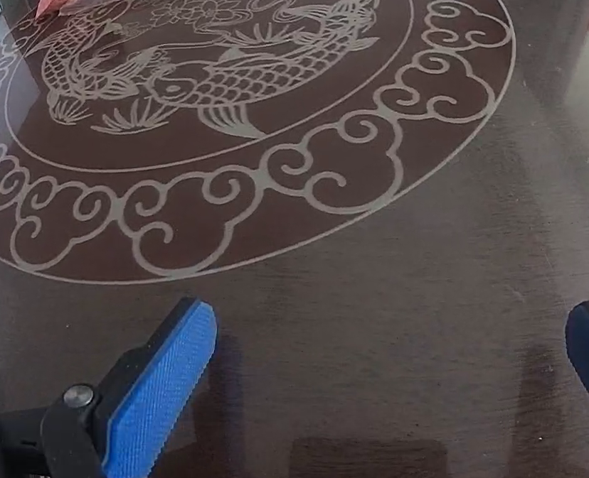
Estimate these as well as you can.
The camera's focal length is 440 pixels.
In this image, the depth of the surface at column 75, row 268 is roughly 15.1 centimetres.
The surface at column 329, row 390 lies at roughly 11.9 centimetres from the camera.
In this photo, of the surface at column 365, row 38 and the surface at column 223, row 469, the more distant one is the surface at column 365, row 38.
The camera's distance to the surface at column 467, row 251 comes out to 13.4 centimetres.
